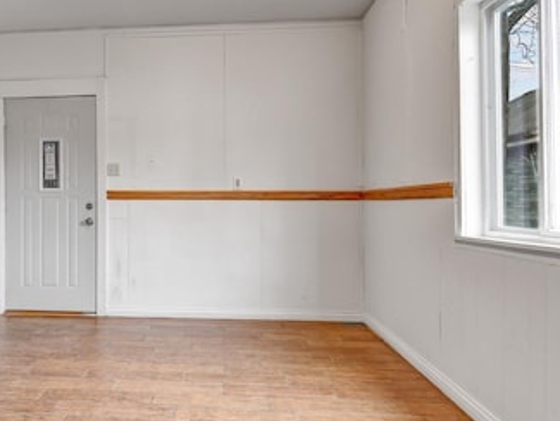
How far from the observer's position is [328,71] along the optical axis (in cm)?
471

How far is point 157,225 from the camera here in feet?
15.1

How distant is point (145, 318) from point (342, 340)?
5.41 ft

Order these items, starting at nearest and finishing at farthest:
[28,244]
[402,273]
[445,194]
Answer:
1. [445,194]
2. [402,273]
3. [28,244]

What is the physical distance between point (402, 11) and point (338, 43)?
1108 millimetres

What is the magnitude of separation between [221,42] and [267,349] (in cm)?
260

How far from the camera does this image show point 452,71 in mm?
2914

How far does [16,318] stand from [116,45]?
2561 millimetres

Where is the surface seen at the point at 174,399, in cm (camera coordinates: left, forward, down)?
(55, 276, 98)

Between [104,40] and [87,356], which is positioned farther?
[104,40]

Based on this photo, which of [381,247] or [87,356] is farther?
[381,247]

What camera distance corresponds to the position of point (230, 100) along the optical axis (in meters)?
4.64

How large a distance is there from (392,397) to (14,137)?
3678 mm

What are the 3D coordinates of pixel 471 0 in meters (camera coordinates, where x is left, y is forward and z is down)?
(-0.90, 2.77, -1.02)

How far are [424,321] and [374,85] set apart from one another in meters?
1.90

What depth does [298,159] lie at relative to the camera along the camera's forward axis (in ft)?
15.5

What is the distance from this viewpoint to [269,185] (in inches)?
185

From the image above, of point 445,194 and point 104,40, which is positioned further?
point 104,40

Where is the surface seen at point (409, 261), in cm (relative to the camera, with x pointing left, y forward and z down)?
(-79, 366, 32)

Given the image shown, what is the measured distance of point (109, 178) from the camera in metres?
4.54

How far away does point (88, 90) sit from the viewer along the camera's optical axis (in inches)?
177

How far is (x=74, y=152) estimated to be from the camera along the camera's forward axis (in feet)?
14.8

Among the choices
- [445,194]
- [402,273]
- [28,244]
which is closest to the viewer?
[445,194]
